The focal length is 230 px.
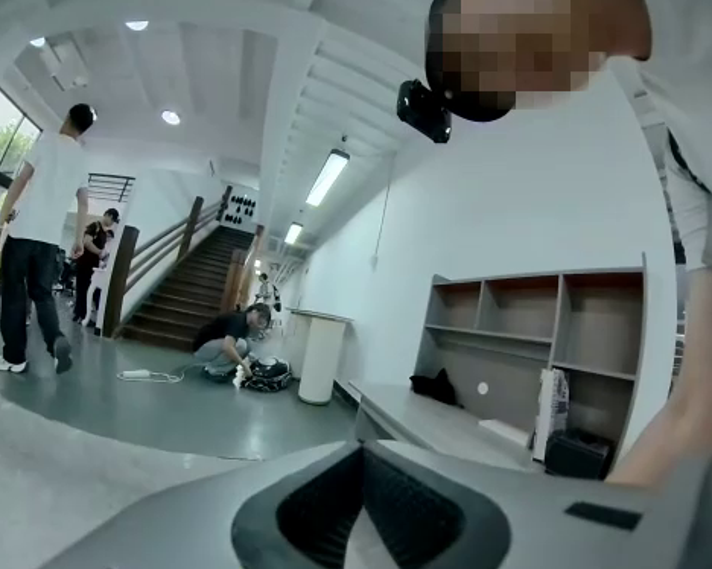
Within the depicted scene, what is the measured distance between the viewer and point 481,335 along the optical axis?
0.828 m

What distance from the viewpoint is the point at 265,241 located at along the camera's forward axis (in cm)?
491.8

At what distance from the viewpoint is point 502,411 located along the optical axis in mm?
710

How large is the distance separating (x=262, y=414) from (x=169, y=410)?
0.600m

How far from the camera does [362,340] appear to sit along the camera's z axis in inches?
78.61

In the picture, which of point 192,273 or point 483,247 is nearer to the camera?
point 483,247

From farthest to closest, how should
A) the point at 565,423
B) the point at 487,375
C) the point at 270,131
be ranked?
the point at 270,131 → the point at 487,375 → the point at 565,423

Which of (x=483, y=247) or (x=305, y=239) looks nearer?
(x=483, y=247)

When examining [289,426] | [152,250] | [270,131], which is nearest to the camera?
[289,426]

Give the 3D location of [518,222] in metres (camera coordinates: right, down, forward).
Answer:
(0.709, -0.296, 0.898)

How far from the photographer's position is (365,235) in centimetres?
251.2

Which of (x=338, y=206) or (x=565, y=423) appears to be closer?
(x=565, y=423)

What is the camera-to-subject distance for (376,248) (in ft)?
7.166

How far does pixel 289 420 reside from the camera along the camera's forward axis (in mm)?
1333

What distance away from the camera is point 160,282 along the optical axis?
120.21 inches

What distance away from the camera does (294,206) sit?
3.953 m

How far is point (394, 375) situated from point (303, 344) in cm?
89.3

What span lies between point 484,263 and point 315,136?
2221 mm

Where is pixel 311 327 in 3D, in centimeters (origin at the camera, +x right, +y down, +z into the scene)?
(-37.2, 35.2, 184.2)

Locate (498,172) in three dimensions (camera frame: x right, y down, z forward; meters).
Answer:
(0.726, -0.606, 1.056)

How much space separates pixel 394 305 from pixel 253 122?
544.8 cm

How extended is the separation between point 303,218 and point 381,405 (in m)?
4.162

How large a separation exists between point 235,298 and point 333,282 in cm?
130.2
